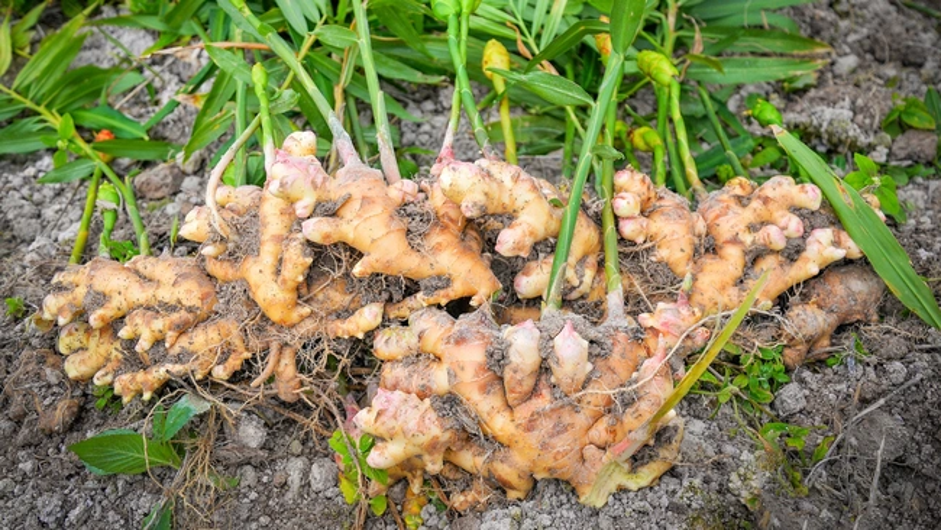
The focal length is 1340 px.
sensor-to-ginger root at pixel column 511, row 401 distance (millimeters) = 754
the green stem at pixel column 581, row 178 z-depth (millimeters) = 794
